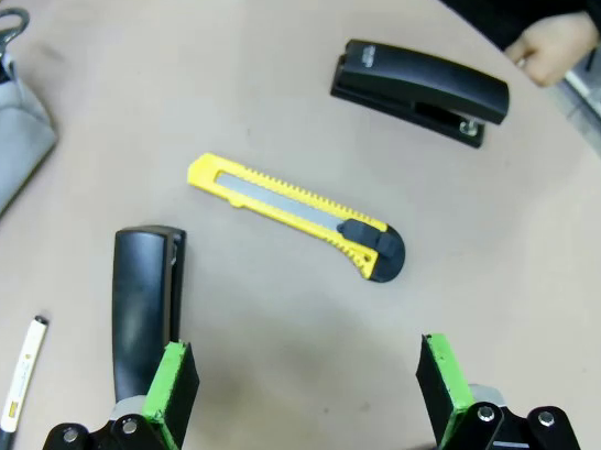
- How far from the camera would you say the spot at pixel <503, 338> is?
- The spot at pixel <503, 338> appears at a camera distance of 0.261 metres.
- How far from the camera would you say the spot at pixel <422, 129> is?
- The spot at pixel <422, 129> appears at a camera distance of 0.275 metres.
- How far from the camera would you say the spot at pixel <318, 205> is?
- The spot at pixel <318, 205> appears at a camera distance of 0.249 metres.
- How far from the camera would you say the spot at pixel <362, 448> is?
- The spot at pixel <362, 448> appears at a camera distance of 0.235 metres.
